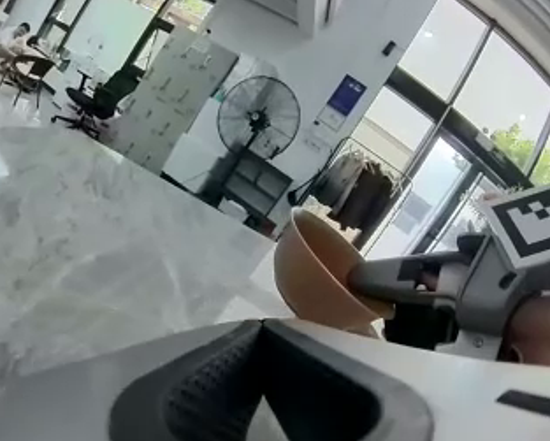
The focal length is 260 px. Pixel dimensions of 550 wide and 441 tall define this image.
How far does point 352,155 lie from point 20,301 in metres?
3.299

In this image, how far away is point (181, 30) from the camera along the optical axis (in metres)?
2.556

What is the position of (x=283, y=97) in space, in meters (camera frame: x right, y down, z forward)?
(0.104, -1.304, 2.640)

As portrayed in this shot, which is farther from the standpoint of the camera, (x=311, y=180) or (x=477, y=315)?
(x=311, y=180)

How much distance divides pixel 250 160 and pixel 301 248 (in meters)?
3.009

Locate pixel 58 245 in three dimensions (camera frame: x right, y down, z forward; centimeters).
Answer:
(-19.2, 2.6, 19.7)

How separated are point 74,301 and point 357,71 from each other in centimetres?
356.6

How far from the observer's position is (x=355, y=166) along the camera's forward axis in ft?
9.859

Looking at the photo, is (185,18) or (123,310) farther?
(185,18)

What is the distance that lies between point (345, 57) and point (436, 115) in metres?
1.485

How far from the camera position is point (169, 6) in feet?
10.396

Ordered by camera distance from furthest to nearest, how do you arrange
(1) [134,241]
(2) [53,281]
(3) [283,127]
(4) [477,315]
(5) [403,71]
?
(5) [403,71]
(3) [283,127]
(1) [134,241]
(2) [53,281]
(4) [477,315]

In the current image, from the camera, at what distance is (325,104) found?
9.998 ft

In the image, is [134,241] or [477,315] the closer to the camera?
[477,315]

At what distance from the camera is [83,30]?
3.259 meters

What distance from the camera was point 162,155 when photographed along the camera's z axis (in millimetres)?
2851

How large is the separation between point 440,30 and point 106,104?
185.49 inches

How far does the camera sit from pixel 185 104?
8.965 feet

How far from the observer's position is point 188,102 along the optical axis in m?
2.726

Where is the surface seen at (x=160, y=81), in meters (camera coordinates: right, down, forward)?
(-1.336, -1.620, 2.699)

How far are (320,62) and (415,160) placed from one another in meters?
1.808

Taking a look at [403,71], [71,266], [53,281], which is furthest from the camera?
[403,71]

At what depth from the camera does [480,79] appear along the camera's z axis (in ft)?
9.932
